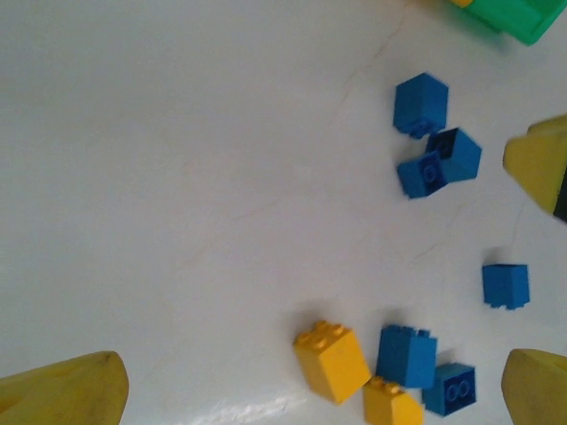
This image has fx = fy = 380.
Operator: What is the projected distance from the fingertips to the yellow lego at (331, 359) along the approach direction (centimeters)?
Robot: 10.9
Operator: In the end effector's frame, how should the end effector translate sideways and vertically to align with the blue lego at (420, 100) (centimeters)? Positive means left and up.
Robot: (-8.7, 3.5)
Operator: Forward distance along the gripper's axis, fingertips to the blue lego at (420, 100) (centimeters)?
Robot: 24.8
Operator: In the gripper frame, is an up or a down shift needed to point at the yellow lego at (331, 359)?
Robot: down
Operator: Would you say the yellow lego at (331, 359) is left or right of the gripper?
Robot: right
